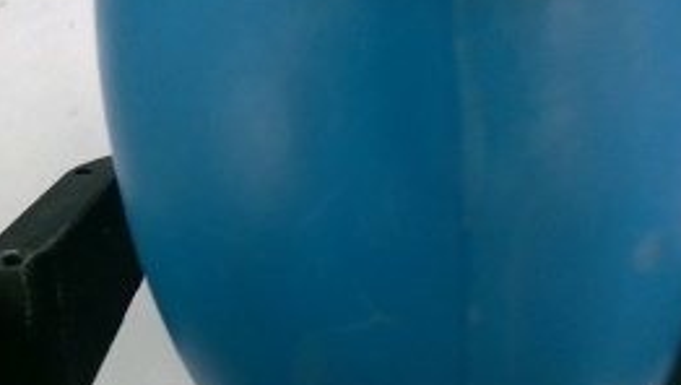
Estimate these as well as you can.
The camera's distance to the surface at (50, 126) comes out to 212 mm.
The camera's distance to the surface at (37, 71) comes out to 218 mm.
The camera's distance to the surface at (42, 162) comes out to 208 mm.
